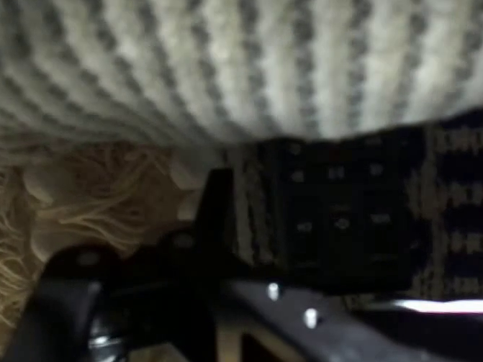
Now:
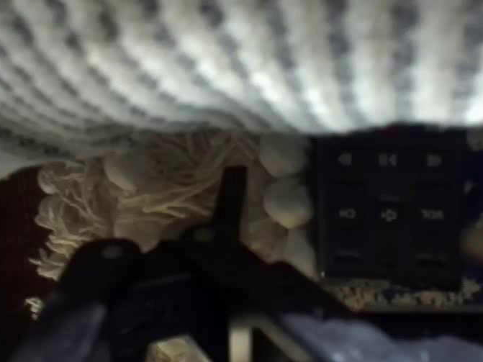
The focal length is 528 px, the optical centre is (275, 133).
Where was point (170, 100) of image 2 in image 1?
[78, 110]
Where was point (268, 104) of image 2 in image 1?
[163, 117]
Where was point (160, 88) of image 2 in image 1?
[68, 99]
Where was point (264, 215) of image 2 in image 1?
hidden
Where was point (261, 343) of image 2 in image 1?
on the gripper
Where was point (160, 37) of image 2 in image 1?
[65, 55]
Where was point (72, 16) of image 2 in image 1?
out of view
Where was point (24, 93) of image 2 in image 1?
out of view
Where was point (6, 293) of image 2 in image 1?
out of view
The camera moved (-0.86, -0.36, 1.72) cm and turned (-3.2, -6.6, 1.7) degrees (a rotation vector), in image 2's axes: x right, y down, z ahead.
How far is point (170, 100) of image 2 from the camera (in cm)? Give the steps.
Match in image 1: (78, 110)
Lens distortion: small
With the camera's turn undone = (78, 110) rotated by (3.2, 6.6, -1.7) degrees = (143, 86)
Shift in x = 143 - 170 = -27 px
Pixels from centre = 143 - 275 = -132 px
Depth = (focal length * move right - pixels from centre * move ahead) / shift = (528 * (-0.86) - (-132) * 1.72) / (-27) = (-454.08 - (-227.04)) / (-27) = -227.04 / (-27) = 8.4 cm
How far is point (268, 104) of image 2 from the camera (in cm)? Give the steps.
Match in image 1: (163, 117)
Lens distortion: small
With the camera's turn undone = (163, 117) rotated by (3.2, 6.6, -1.7) degrees = (224, 90)
Shift in x = 224 - 268 = -44 px
Pixels from centre = 224 - 275 = -51 px
Depth = (focal length * move right - pixels from centre * move ahead) / shift = (528 * (-0.86) - (-51) * 1.72) / (-44) = (-454.08 - (-87.72)) / (-44) = -366.36 / (-44) = 8.3 cm
